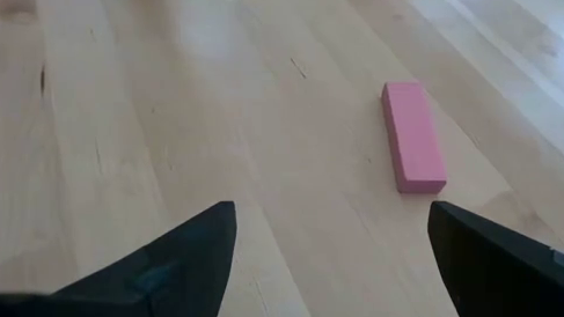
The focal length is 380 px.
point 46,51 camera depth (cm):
27.4
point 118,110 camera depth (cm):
24.3
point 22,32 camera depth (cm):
28.5
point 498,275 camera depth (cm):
7.4
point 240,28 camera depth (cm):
29.1
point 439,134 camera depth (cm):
23.6
